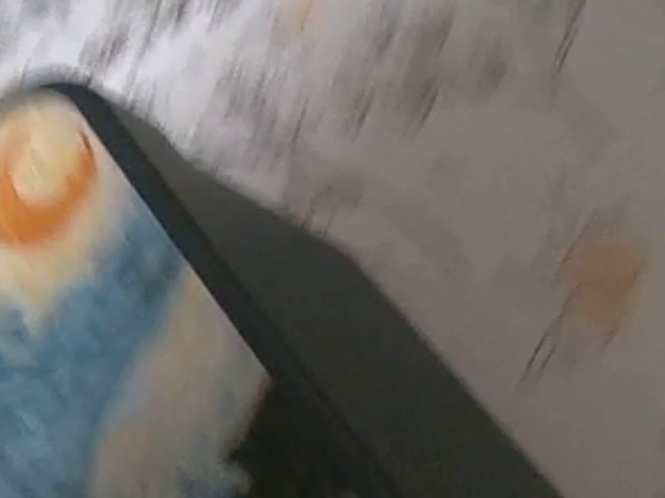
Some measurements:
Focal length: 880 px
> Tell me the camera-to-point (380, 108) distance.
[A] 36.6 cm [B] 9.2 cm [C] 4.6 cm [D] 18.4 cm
D
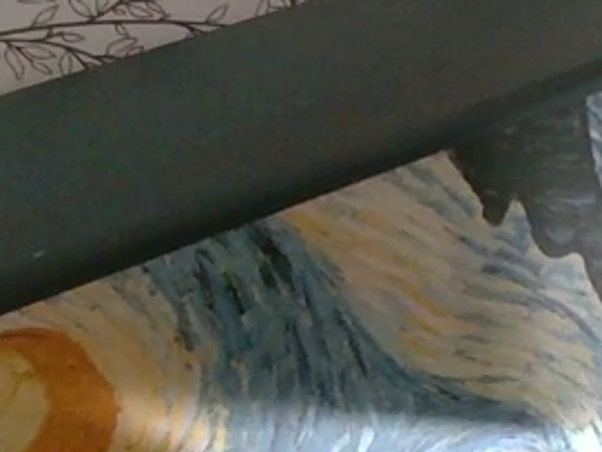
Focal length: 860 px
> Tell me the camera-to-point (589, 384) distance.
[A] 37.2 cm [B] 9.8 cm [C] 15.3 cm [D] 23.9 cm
B
